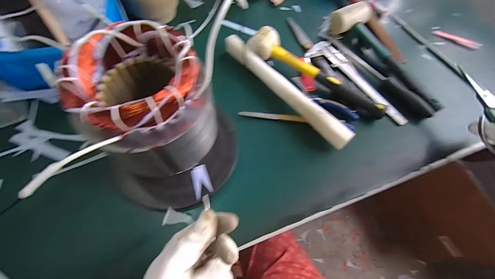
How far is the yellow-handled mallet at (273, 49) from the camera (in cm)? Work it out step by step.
Edges: (256, 33), (379, 119)
Real size: about 28.7 cm
Apparent size = sqrt((379 - 256)^2 + (119 - 33)^2) = 150 px
Focal length: about 220 px
Distance from the camera = focal length * real size / apparent size = 220 * 28.7 / 150 = 42.1 cm
